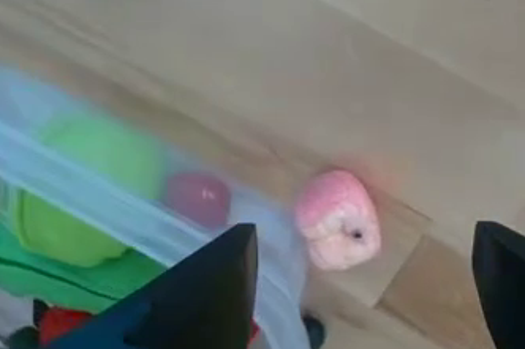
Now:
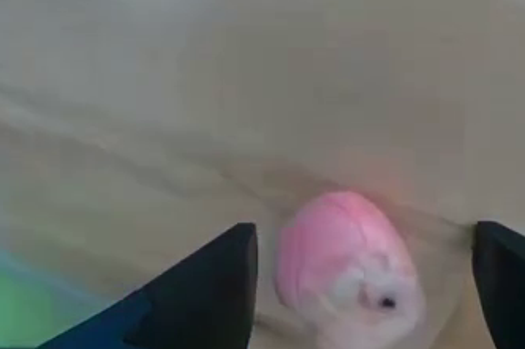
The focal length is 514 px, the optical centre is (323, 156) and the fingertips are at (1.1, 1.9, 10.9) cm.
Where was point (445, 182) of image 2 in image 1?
[408, 178]
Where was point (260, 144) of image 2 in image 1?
[293, 130]
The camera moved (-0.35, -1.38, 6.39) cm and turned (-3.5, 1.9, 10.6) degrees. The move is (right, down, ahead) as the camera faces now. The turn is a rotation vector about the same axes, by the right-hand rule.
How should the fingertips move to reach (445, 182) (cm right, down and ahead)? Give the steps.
Same point in image 1: (408, 178)
Lens distortion: small
With the camera's turn undone = (408, 178) rotated by (3.5, -1.9, -10.6) degrees = (390, 132)
Disparity in x = 390 - 445 = -55 px
Pixels from centre = 390 - 323 = 67 px
Depth = (focal length * move right - pixels from centre * move ahead) / disparity = (514 * (-0.35) - 67 * 6.39) / (-55) = (-179.9 - 428.13) / (-55) = -608.03 / (-55) = 11.1 cm
Right of the camera = (x - centre x) * depth / focal length = (445 - 323) * 11.1 / 514 = 2.6 cm
Down from the camera = (y - centre y) * depth / focal length = (182 - 156) * 11.1 / 514 = 0.6 cm
From the fingertips = (right, down, depth) - fingertips = (2.6, 0.6, 11.1) - (1.1, 1.9, 10.9) = (1.5, -1.3, 0.2) cm
If I closed now, would that point be between the fingertips? maybe
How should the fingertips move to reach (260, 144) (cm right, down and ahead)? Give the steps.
Same point in image 1: (293, 130)
Lens distortion: small
With the camera's turn undone = (293, 130) rotated by (3.5, -1.9, -10.6) degrees = (269, 106)
Disparity in y = 106 - 144 = -38 px
Pixels from centre = 106 - 156 = -50 px
Depth = (focal length * move down - pixels from centre * move ahead) / disparity = (514 * (-1.38) - (-50) * 6.39) / (-38) = (-709.32 - (-319.5)) / (-38) = -389.82 / (-38) = 10.3 cm
Right of the camera = (x - centre x) * depth / focal length = (260 - 323) * 10.3 / 514 = -1.3 cm
Down from the camera = (y - centre y) * depth / focal length = (144 - 156) * 10.3 / 514 = -0.2 cm
From the fingertips = (right, down, depth) - fingertips = (-1.3, -0.2, 10.3) - (1.1, 1.9, 10.9) = (-2.4, -2.1, -0.6) cm
If I closed now, would that point be between the fingertips? no
